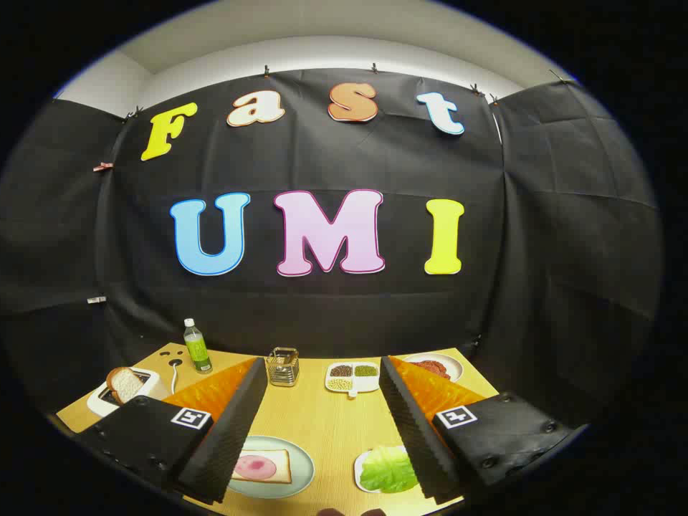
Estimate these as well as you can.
pixel (180, 299) depth estimate = 74.9 centimeters
pixel (433, 206) depth estimate = 79.5 centimeters
pixel (163, 269) depth estimate = 73.3 centimeters
pixel (440, 366) depth estimate = 58.3 centimeters
pixel (431, 332) depth estimate = 83.3 centimeters
pixel (470, 236) depth estimate = 82.2 centimeters
pixel (440, 366) → pixel (464, 287) length = 39.1 centimeters
pixel (464, 287) depth estimate = 83.5 centimeters
